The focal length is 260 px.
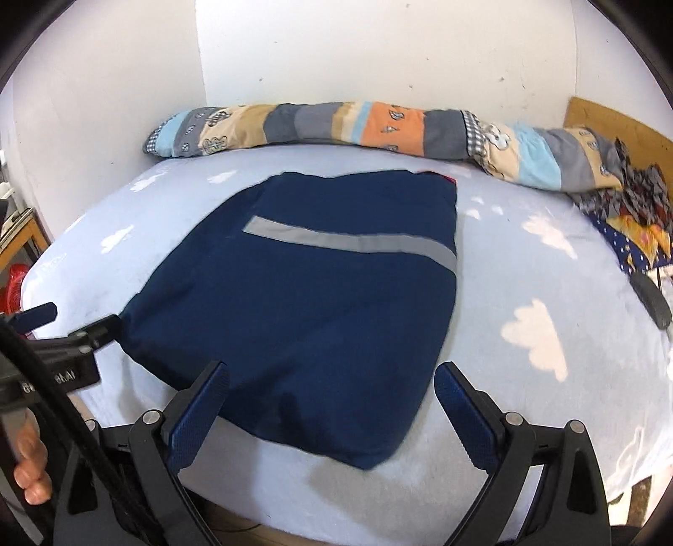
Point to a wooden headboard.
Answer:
[610, 122]

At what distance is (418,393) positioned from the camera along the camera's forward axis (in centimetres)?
14.3

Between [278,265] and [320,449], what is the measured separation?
153mm

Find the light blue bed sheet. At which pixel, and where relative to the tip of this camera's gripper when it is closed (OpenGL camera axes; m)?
[526, 273], offset (0.254, 0.058, -0.141)

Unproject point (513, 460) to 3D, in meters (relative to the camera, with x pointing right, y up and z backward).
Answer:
(0.049, -0.046, -0.045)

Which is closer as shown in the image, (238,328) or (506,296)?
(238,328)

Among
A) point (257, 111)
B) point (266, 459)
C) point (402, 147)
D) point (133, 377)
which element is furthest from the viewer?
point (257, 111)

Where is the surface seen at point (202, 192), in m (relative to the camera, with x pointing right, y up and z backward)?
(-0.287, 0.217, -0.496)

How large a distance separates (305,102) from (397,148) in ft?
2.407

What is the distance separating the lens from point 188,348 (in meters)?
0.164

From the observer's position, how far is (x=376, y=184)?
11.49 inches

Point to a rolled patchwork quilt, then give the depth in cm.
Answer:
(358, 130), 61.4 cm

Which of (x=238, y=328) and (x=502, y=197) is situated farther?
(x=502, y=197)

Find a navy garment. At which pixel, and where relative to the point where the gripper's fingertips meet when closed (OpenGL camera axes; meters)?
[311, 311], offset (-0.015, 0.022, -0.052)

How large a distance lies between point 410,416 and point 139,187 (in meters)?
0.936

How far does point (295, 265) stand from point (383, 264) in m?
0.074

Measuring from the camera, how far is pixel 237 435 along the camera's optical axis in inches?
6.71

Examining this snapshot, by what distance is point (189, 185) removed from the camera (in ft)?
1.790

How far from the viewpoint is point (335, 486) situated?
14.3 cm

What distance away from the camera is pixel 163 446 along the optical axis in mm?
54

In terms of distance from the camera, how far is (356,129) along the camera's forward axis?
61.4 cm
